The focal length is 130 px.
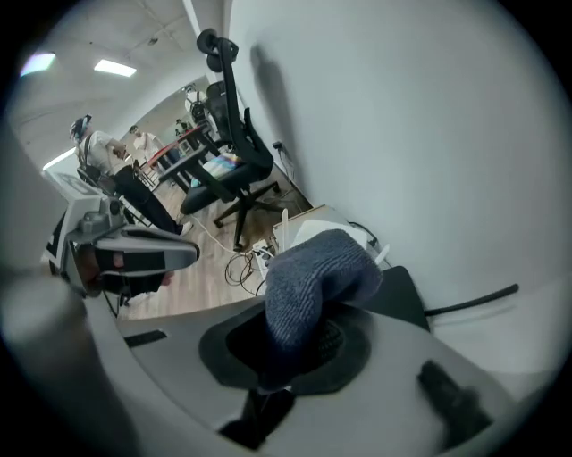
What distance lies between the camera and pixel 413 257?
0.779 feet

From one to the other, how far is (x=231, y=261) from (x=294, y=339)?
3.116 ft

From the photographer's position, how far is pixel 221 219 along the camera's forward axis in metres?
1.055

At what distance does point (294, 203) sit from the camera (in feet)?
3.475

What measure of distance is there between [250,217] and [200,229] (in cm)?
58.6

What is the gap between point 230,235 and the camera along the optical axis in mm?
1046

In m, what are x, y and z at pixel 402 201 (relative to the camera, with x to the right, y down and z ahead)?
(0.224, -0.054, 0.217)

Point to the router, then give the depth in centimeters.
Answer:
[399,300], 19.4 centimeters

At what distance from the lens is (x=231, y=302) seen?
0.718 metres

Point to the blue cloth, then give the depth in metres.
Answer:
[313,276], 0.061 metres

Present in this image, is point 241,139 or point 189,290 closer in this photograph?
point 241,139

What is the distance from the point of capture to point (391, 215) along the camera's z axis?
26.5 cm

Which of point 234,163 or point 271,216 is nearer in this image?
point 234,163

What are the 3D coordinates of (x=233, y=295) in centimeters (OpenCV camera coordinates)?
(-33.5, 41.2, 74.1)

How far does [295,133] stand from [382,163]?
46.0 cm

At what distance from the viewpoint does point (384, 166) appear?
22.2cm

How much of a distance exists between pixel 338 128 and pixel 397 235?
300mm

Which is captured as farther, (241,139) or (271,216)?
(271,216)

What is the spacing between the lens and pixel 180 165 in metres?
0.399
